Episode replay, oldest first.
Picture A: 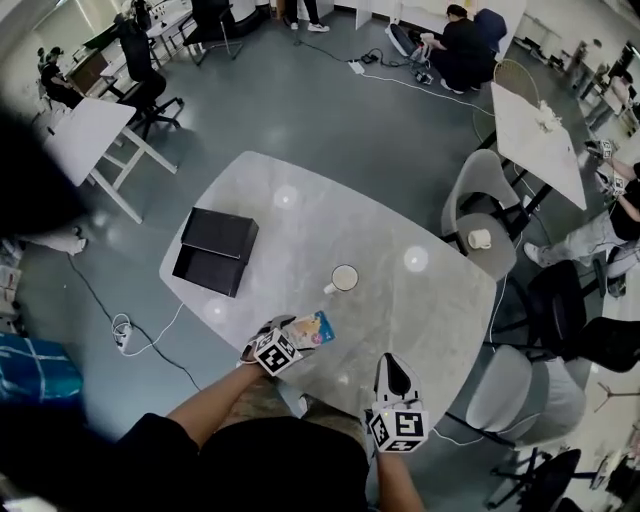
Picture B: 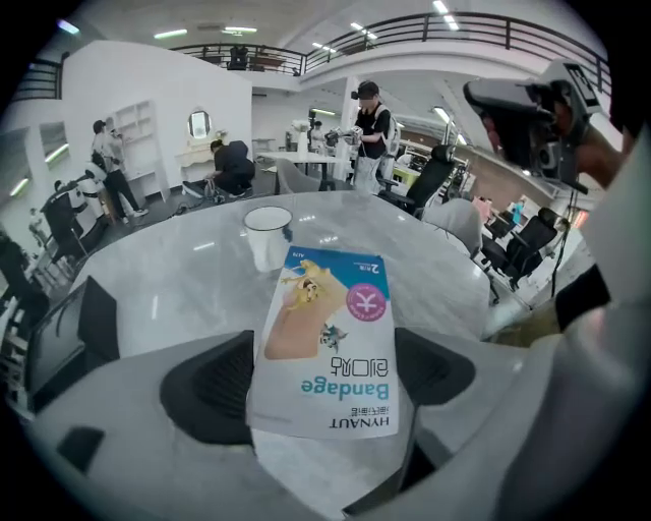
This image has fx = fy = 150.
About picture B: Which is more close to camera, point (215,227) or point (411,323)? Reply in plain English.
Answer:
Point (411,323) is closer.
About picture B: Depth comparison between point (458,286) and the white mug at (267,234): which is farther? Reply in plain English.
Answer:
Point (458,286) is deeper.
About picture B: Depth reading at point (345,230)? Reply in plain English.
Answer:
Looks like 0.407 m.
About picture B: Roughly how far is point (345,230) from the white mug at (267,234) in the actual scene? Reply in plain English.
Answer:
It comes to 0.244 m.
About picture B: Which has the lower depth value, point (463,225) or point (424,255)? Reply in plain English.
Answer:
Point (424,255) is nearer the lens.
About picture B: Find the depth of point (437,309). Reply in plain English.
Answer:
Roughly 0.249 m.
